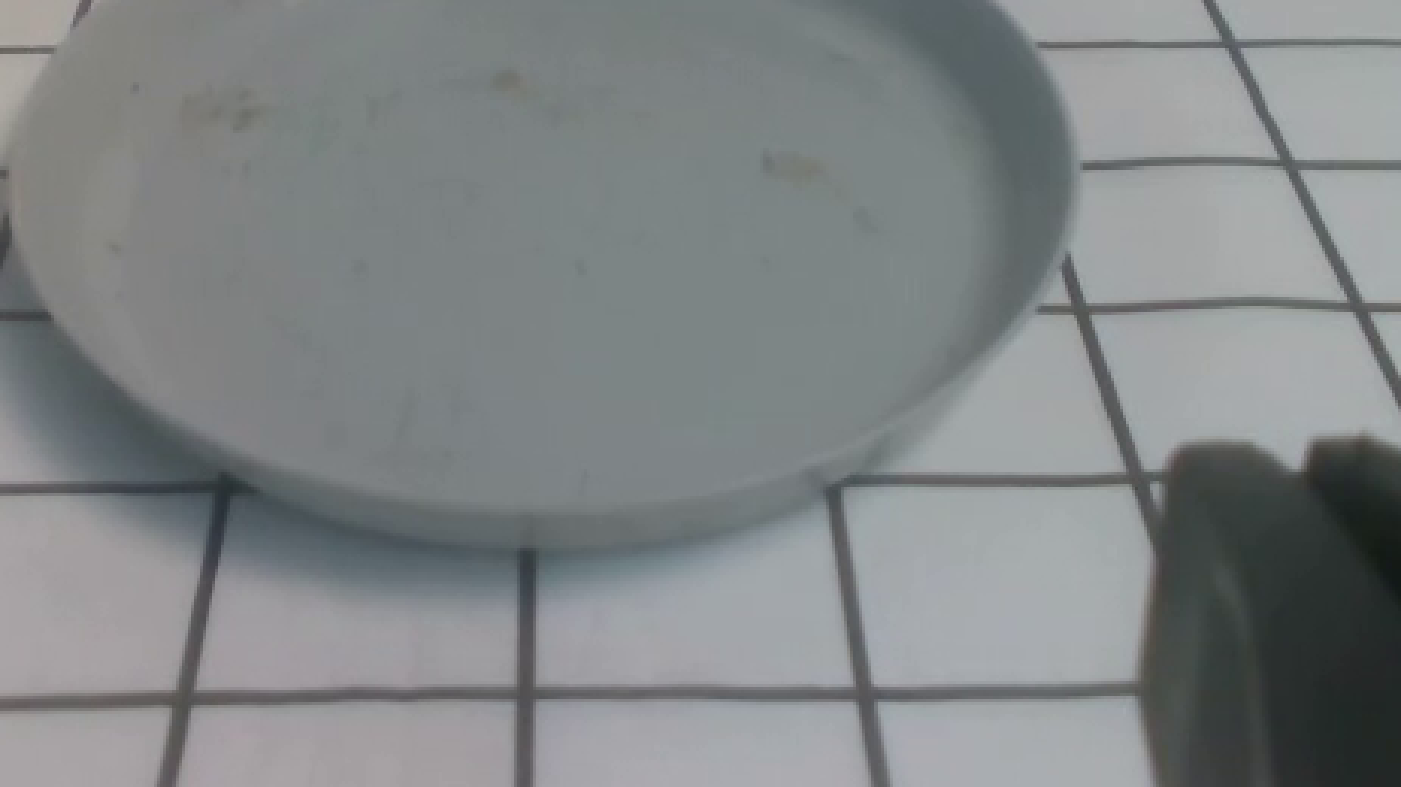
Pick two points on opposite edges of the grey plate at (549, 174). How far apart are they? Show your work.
True size: about 19.0 cm
Edges: (10, 202), (1075, 202)
Apparent size = 1075 - 10 = 1065 px
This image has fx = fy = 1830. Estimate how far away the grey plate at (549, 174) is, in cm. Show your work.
Distance = focal length * true size / apparent size = 1830 * 19.0 / 1065 = 32.6 cm
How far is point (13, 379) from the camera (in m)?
0.319
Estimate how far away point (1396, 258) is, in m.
0.347
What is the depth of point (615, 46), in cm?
39.2
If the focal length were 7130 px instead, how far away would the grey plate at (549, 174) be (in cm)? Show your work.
Distance = focal length * true size / apparent size = 7130 * 19.0 / 1065 = 127.2 cm
